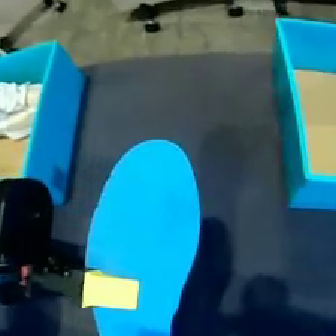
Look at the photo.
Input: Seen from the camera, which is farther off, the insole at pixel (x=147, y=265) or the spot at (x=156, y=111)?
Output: the spot at (x=156, y=111)
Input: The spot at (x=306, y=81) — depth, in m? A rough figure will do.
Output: approximately 0.59 m
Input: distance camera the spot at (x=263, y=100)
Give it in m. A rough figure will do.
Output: approximately 0.59 m
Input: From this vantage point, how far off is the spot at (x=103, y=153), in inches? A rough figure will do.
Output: approximately 24 in
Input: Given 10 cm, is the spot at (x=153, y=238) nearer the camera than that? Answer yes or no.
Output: no
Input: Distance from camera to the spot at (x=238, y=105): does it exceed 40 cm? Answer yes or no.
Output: yes
